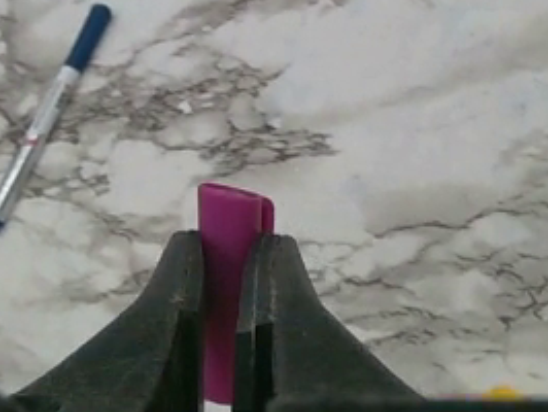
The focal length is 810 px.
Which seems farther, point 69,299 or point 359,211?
point 69,299

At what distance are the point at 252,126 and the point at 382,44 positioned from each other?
72mm

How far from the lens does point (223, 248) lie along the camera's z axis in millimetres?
138

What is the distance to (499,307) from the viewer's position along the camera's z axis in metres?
0.299

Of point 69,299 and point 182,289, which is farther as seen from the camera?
point 69,299

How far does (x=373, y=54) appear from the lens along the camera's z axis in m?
0.370

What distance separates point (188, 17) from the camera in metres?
0.435

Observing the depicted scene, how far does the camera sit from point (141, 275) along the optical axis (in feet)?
1.239

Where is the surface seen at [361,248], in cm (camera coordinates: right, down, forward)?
(3.6, 1.7, 33.4)

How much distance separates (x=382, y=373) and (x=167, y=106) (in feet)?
1.125

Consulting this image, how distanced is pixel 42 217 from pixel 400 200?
193 mm

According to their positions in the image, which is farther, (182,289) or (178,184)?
(178,184)

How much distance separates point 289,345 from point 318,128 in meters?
0.280

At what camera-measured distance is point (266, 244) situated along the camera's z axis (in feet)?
0.440

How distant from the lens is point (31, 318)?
15.61 inches

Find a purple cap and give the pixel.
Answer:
(233, 215)

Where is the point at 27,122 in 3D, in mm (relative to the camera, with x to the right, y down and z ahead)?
(-140, -48, 458)

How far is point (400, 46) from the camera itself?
14.40 inches
